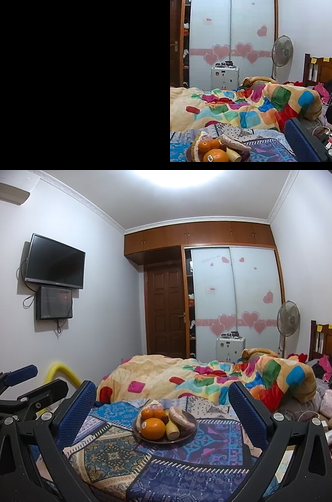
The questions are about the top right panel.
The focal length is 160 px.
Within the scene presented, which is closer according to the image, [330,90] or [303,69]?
[330,90]

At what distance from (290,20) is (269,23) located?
0.42m

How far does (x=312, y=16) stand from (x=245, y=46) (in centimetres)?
114.6

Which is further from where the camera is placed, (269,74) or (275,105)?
(269,74)

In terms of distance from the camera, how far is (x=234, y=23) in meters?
2.29

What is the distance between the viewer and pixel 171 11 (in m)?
2.39

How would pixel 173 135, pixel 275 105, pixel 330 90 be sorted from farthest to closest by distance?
1. pixel 330 90
2. pixel 275 105
3. pixel 173 135

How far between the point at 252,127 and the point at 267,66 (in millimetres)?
1886

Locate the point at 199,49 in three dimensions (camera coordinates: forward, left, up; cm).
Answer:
(219.4, 75.1, 47.1)

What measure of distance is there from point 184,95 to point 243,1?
6.135 feet

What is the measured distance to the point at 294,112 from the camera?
860 millimetres

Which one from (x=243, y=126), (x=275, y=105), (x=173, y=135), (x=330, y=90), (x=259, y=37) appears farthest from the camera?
(x=259, y=37)

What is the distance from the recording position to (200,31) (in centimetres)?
214.8

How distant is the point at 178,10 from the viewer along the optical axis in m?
2.42

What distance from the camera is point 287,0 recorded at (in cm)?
221.5

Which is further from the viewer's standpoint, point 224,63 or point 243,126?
point 224,63

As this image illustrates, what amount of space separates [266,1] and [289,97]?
2.06 m

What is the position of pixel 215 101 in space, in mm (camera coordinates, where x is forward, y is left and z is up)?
(1166, 268, -156)

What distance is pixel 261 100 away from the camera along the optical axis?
1125mm

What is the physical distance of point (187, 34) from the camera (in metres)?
2.13

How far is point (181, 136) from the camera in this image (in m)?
0.62

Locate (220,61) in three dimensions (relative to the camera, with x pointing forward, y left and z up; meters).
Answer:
(2.324, 0.465, 0.295)

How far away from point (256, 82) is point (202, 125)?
2.322 feet
